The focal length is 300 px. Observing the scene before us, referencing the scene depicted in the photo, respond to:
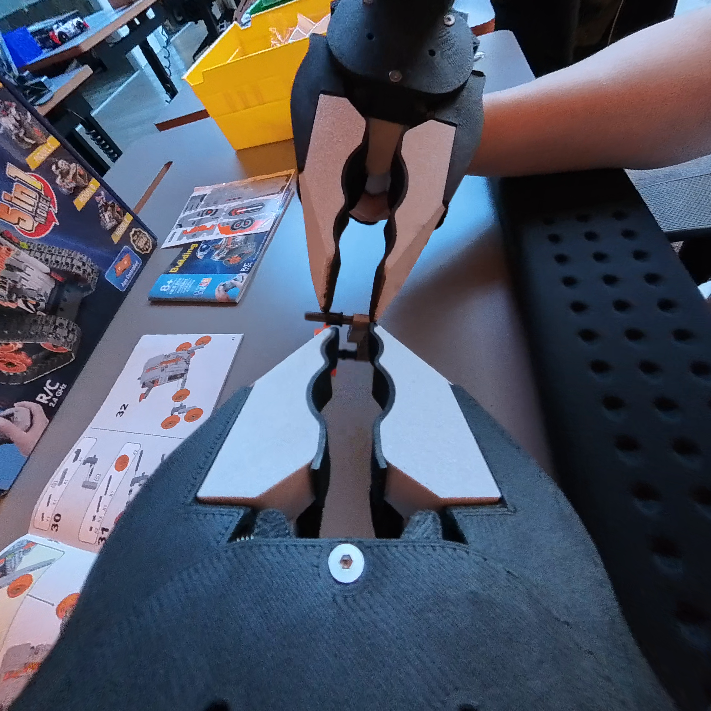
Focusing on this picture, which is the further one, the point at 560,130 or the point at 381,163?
the point at 560,130

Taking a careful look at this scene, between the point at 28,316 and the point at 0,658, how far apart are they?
0.251m

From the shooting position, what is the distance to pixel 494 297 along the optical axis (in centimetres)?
23.6

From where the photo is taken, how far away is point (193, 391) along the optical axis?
10.30 inches

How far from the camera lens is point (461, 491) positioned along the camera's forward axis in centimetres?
6.5

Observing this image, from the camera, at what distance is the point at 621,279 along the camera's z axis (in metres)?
0.194

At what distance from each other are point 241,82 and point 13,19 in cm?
553.5

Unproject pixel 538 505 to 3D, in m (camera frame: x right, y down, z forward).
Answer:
(0.038, 0.031, 0.062)

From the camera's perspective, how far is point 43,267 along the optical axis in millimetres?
283

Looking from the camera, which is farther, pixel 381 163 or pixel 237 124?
pixel 237 124

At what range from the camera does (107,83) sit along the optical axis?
3997 millimetres

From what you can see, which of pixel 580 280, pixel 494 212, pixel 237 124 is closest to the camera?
pixel 580 280

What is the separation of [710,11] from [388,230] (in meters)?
0.294

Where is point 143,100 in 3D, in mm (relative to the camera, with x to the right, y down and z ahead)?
(-2487, -2986, 3499)

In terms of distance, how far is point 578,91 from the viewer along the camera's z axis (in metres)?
0.220

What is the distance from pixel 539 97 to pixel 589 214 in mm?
96

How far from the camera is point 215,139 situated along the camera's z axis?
0.543m
